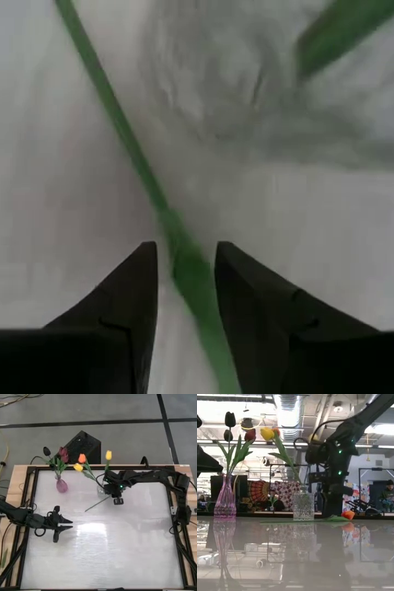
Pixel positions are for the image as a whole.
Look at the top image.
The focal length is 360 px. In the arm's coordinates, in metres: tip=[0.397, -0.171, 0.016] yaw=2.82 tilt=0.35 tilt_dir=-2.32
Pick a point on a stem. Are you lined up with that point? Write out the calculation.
Stem: pixel (116, 110)
Spot straight below the gripper: (179, 252)
Offset right in the image ≈ -0.021 m
Offset up in the image ≈ 0.048 m
Image right, in the arm's axes = (cos(yaw), sin(yaw)) = (cos(2.82), sin(2.82)) = (-0.949, 0.316)
Image up, in the arm's axes = (-sin(yaw), cos(yaw)) = (-0.316, -0.949)
Move = offset right · image right + offset up · image up = -0.021 · (-0.949, 0.316) + 0.048 · (-0.316, -0.949) = (0.005, -0.052) m
New position = tip + move = (0.397, -0.171) + (0.005, -0.052) = (0.402, -0.223) m
Length of the move = √(0.005² + (-0.052)²) = 0.052 m
Lined up (within 0.02 m)? 0.052 ≥ 0.02, so no
